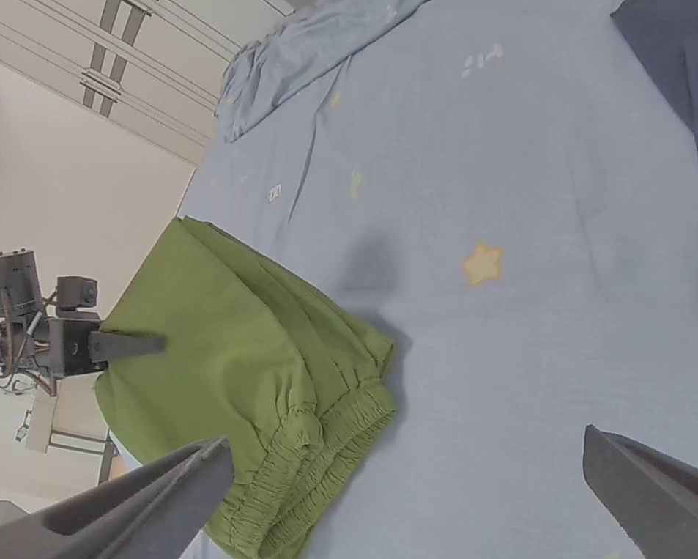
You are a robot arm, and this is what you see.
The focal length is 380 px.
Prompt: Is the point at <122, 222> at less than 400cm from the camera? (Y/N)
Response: Y

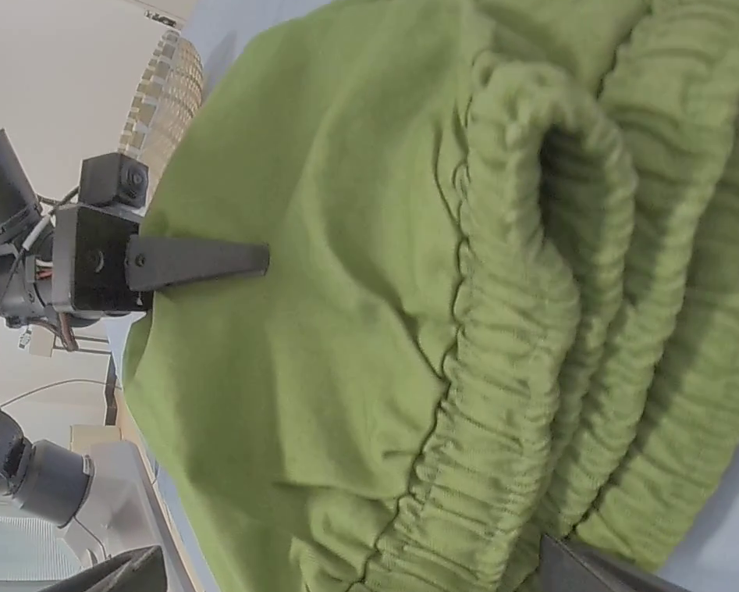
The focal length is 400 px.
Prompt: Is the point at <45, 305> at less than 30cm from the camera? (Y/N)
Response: Y

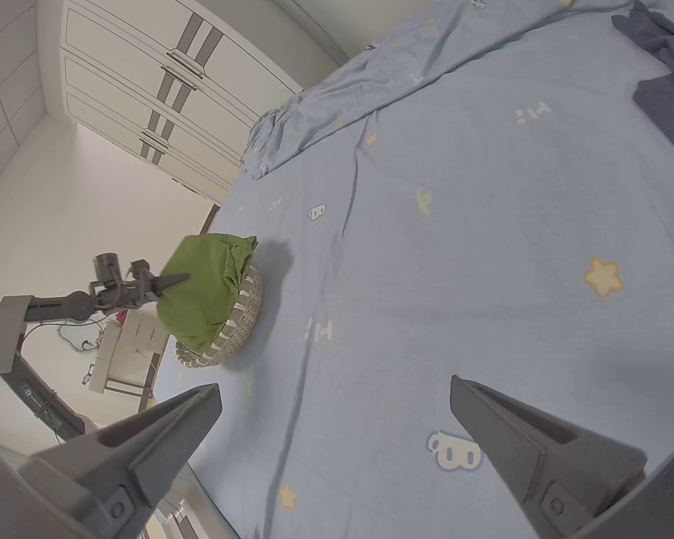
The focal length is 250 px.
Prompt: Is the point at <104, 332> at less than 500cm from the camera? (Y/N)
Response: Y

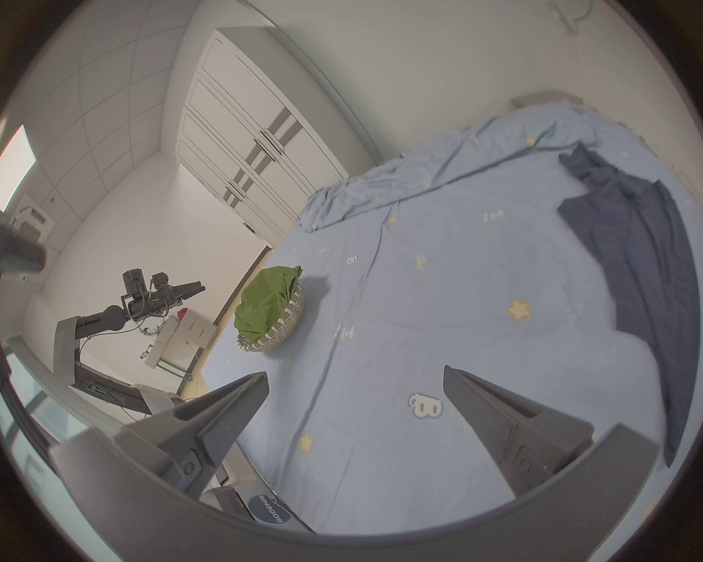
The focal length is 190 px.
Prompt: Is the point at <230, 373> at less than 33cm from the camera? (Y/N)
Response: N

